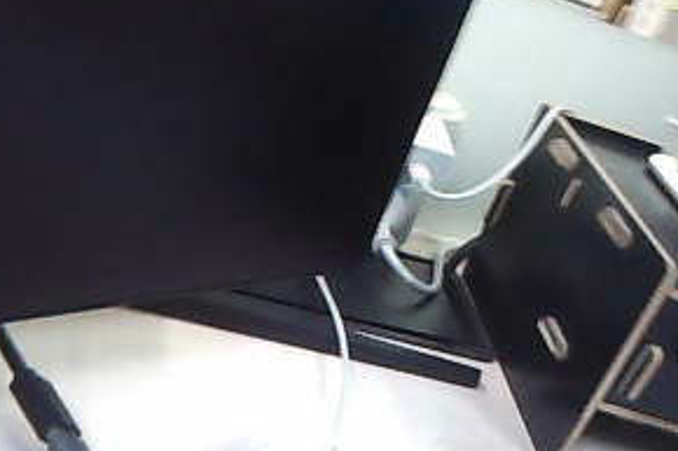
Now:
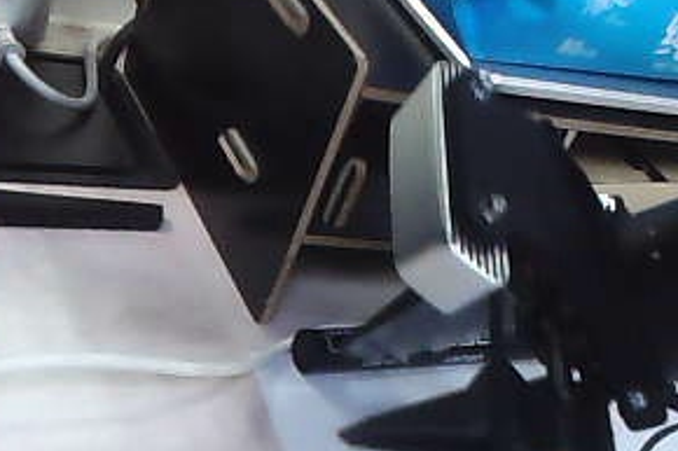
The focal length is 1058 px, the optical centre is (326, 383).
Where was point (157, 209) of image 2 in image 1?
[477, 373]
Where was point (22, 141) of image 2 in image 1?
[379, 308]
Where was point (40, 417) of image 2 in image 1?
out of view
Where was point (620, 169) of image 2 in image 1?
out of view
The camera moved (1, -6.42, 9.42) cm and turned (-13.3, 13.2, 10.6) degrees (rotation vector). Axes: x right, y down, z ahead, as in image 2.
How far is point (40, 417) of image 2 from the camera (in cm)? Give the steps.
Same point in image 1: out of view, so can't triangulate
Depth: about 35.5 cm
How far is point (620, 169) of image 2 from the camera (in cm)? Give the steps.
Same point in image 1: out of view, so can't triangulate
Depth: about 48.3 cm
